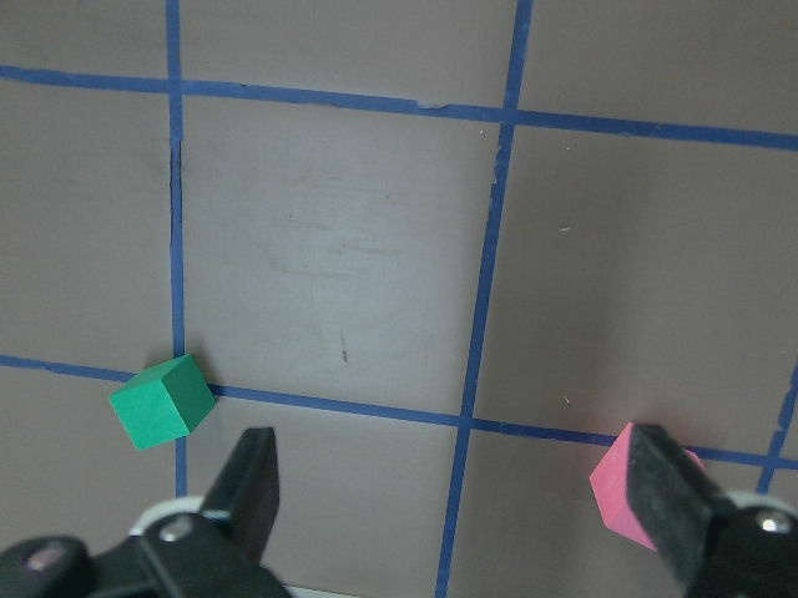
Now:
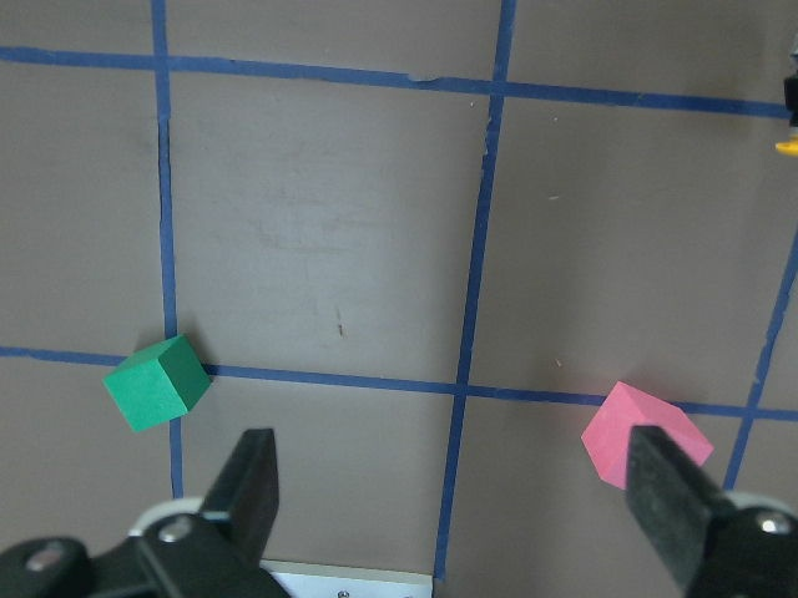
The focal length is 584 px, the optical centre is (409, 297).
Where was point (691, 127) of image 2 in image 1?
[712, 160]
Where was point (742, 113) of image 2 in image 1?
[767, 147]
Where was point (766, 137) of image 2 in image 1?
[792, 172]
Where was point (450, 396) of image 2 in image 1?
[454, 429]
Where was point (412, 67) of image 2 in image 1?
[421, 95]
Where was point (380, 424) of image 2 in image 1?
[383, 452]
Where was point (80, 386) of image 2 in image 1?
[90, 400]
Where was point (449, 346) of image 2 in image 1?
[454, 377]
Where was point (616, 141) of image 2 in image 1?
[631, 173]
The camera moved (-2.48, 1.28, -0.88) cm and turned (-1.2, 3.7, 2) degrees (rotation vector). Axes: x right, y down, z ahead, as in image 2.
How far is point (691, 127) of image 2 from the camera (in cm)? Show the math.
In image 1: (712, 160)
Lens distortion: small
Without the rotation = (712, 160) rotated by (1.2, -3.7, -2) degrees = (662, 142)
Parallax in x = 662 − 691 = -29 px
Pixels from centre = 662 − 409 = 253 px
Depth = (focal length × move right − pixels from centre × move ahead) ÷ parallax = (584 × (-2.48) − 253 × (-0.88)) ÷ (-29) = (-1448.32 − (-222.64)) ÷ (-29) = -1225.68 ÷ (-29) = 42.3 cm
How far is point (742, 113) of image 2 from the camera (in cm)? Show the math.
In image 1: (767, 147)
Lens distortion: small
Without the rotation = (767, 147) rotated by (1.2, -3.7, -2) degrees = (713, 128)
Parallax in x = 713 − 742 = -29 px
Pixels from centre = 713 − 409 = 304 px
Depth = (focal length × move right − pixels from centre × move ahead) ÷ parallax = (584 × (-2.48) − 304 × (-0.88)) ÷ (-29) = (-1448.32 − (-267.52)) ÷ (-29) = -1180.8 ÷ (-29) = 40.7 cm
